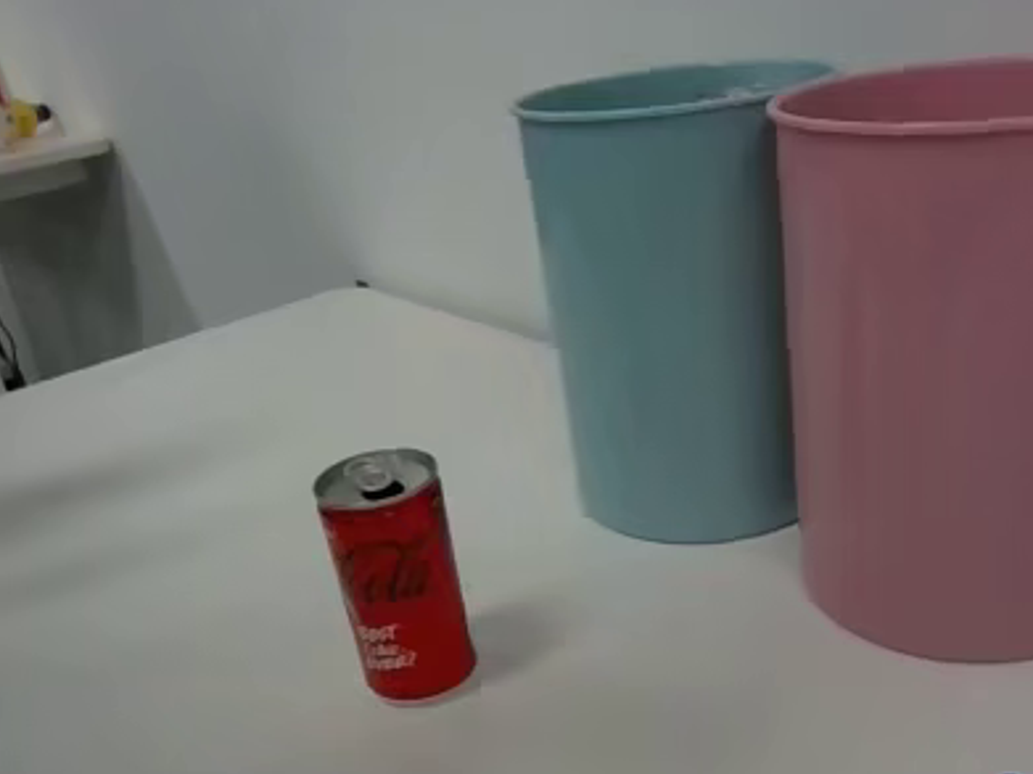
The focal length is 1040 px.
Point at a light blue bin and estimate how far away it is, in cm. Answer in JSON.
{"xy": [659, 233], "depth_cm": 47.3}
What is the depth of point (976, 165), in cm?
34.2
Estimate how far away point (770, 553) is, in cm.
54.3
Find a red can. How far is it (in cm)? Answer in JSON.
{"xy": [389, 532], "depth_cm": 41.8}
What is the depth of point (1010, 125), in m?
0.33
